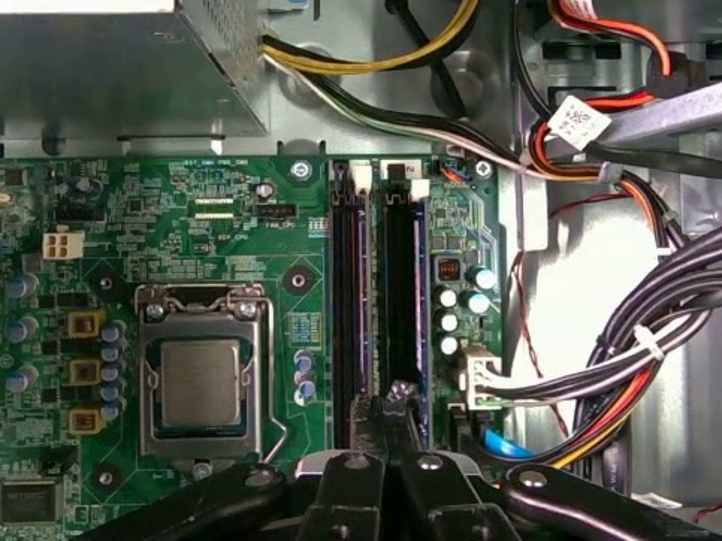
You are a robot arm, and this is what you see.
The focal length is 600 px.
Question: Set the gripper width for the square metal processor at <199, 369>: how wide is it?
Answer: 3.0 centimetres.

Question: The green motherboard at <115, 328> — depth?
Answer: 22.3 centimetres.

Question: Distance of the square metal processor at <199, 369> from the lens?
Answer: 22.5 centimetres.

